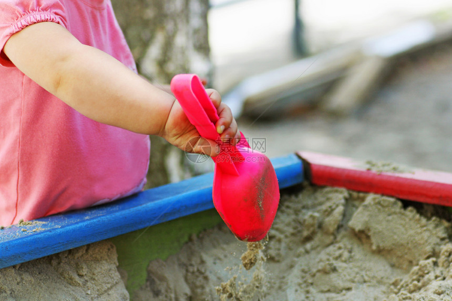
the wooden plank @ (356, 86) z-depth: 2.413 metres
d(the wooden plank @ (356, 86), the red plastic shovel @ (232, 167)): 1.759 metres
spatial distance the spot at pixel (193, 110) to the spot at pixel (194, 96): 0.016 metres
